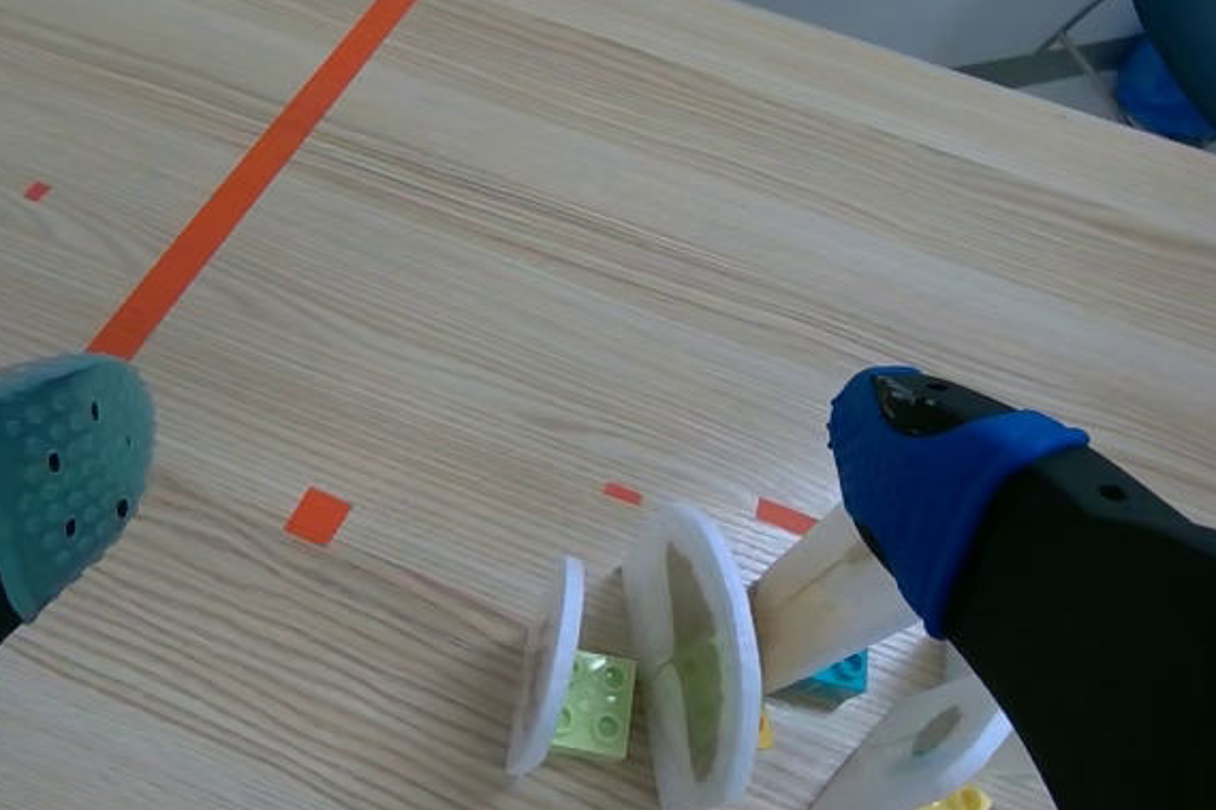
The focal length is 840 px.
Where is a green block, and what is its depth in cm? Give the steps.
Pixel: (593, 719)
Opposite edges: (588, 757), (607, 656)
Apparent size = sqrt((607 - 588)^2 + (757 - 656)^2) = 103 px
Real size ≈ 3.3 cm
Distance = focal length * real size / apparent size = 840 * 3.3 / 103 = 26.9 cm
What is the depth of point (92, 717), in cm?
28.1
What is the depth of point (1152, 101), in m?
1.418
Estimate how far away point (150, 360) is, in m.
0.350
